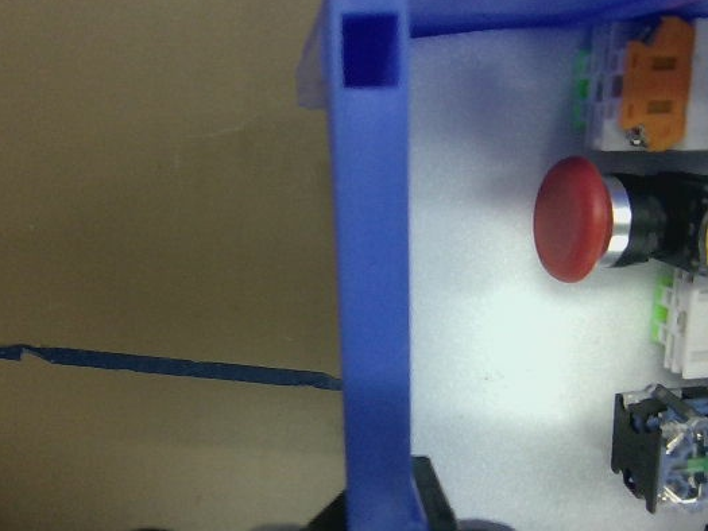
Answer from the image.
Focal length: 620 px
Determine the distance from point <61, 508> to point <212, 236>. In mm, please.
188 mm
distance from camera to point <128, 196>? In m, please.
0.299 m
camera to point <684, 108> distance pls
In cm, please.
18.4 cm
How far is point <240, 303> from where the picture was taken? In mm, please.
316 mm
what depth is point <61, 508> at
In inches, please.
13.9 in
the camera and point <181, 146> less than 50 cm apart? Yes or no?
yes
